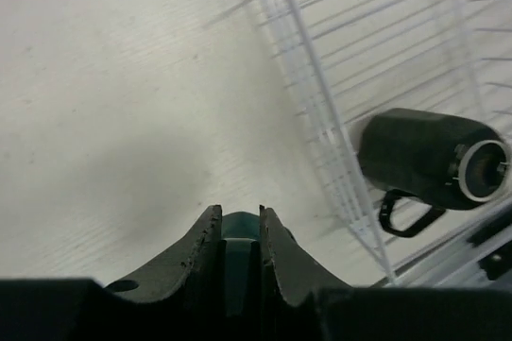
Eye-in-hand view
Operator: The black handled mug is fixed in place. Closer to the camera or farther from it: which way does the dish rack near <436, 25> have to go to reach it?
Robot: Closer.
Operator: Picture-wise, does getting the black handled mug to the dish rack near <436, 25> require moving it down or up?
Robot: Up.
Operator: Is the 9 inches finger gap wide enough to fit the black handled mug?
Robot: Yes.
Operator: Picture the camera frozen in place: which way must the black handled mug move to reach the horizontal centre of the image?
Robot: Left.
